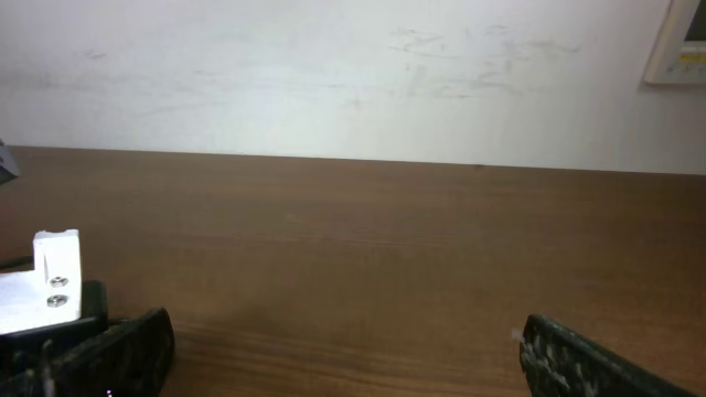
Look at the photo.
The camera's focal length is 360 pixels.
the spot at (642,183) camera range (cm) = 54.2
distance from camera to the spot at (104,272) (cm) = 37.9
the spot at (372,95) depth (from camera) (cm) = 57.9
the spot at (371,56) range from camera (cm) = 55.1
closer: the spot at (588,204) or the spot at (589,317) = spot at (589,317)
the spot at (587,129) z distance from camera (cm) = 55.5
